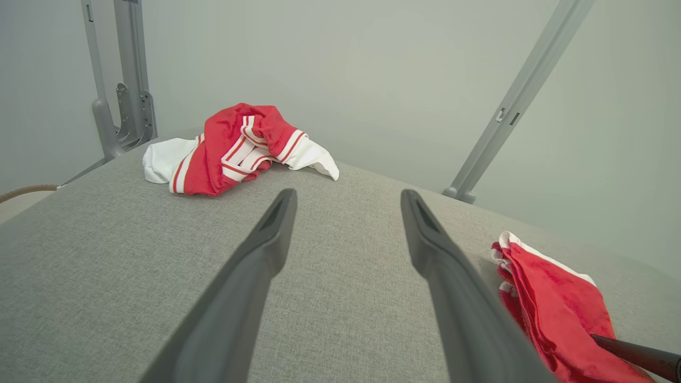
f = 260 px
I'm checking: the surface at <77, 88> further than 40 in from the camera? Reply YES or NO.

NO

depth of the surface at <517, 38>
No need to be exact.

The camera sees the surface at <517, 38> at a depth of 22 in.

How far from the surface at <266, 234> is the surface at <77, 88>? No need to be exact.

Straight-line distance, the surface at <77, 88> to the surface at <266, 234>: 28 in.

Give me the range from the camera to the surface at <266, 234>. No need to be exact.

The surface at <266, 234> sits 3 in from the camera.

the depth at the surface at <298, 159>? No need to be exact.

As far as I can tell, the surface at <298, 159> is 15 in from the camera.

At what distance from the camera does the surface at <248, 136> appear? No need to be exact.

The distance between the lens and the surface at <248, 136> is 13 in.

From the camera, how far is the surface at <300, 28>? No need to be exact.

From the lens, the surface at <300, 28> is about 23 in away.

